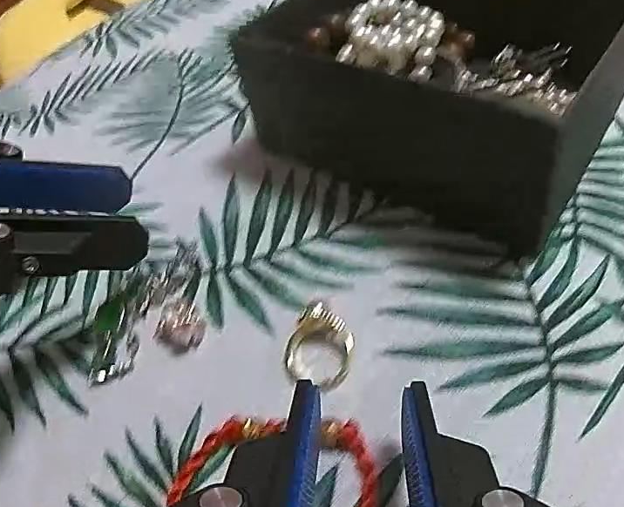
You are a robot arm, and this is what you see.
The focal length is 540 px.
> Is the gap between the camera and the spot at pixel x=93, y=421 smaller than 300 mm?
yes
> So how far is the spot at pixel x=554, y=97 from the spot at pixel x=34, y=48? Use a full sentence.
In the real scene, the spot at pixel x=554, y=97 and the spot at pixel x=34, y=48 are separated by 576 mm, point to point.
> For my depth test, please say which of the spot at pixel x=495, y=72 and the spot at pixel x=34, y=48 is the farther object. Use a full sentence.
Between the spot at pixel x=495, y=72 and the spot at pixel x=34, y=48, the object deeper in the scene is the spot at pixel x=34, y=48.
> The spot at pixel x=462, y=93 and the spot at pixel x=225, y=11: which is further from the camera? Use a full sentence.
As for the spot at pixel x=462, y=93 and the spot at pixel x=225, y=11, the farther away is the spot at pixel x=225, y=11.
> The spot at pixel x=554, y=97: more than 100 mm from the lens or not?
yes
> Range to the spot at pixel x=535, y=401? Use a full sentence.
The z-distance from the camera to the spot at pixel x=535, y=401 is 136 mm.
